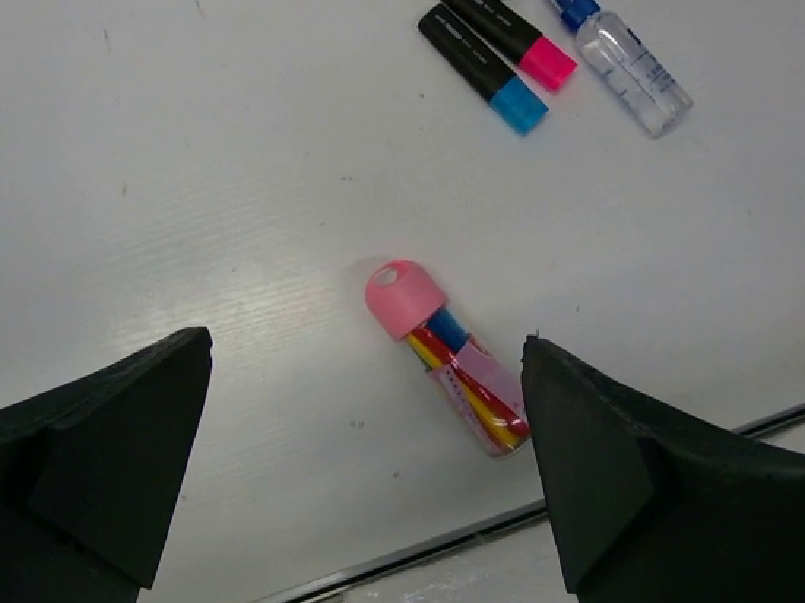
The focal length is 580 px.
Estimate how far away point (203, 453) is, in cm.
35.4
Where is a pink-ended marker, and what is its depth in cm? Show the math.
Position in the image: (504, 28)
Opposite edges: (495, 46), (519, 16)
Span in pixels = √((519 - 495)² + (46 - 16)²) = 38 px
True span ≈ 2.5 cm
Distance from the camera = focal length · true span / span in pixels = 580 · 2.5 / 38 = 38.2 cm
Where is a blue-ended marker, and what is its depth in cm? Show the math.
Position in the image: (491, 78)
Opposite edges: (426, 13), (537, 123)
Span in pixels = √((537 - 426)² + (123 - 13)²) = 156 px
True span ≈ 10.5 cm
Distance from the camera = focal length · true span / span in pixels = 580 · 10.5 / 156 = 39.0 cm
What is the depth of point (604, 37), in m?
0.378
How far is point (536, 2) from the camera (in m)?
0.403
